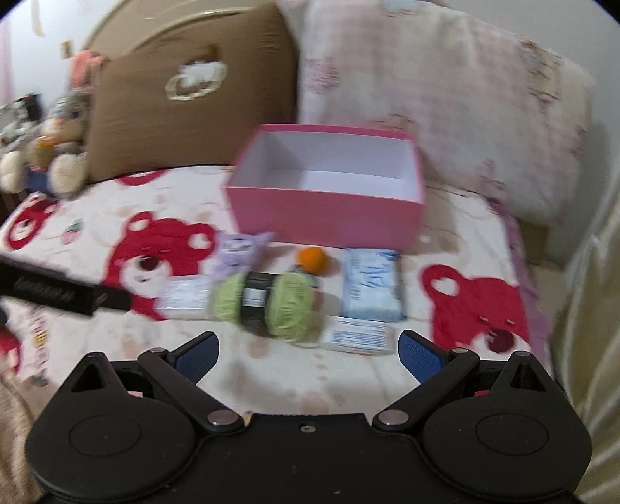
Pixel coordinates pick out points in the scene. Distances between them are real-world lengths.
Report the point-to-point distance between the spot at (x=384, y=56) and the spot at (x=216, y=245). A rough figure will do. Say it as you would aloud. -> seventeen inches
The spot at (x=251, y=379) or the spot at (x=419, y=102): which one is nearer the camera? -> the spot at (x=251, y=379)
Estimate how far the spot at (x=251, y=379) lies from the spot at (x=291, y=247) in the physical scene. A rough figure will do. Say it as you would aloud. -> eight inches
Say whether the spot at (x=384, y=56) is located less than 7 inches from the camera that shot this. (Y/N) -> N
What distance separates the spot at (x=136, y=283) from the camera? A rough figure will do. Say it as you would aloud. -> seventeen inches
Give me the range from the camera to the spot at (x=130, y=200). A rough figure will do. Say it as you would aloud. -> twenty-two inches
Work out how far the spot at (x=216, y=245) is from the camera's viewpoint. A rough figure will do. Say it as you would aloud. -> eighteen inches
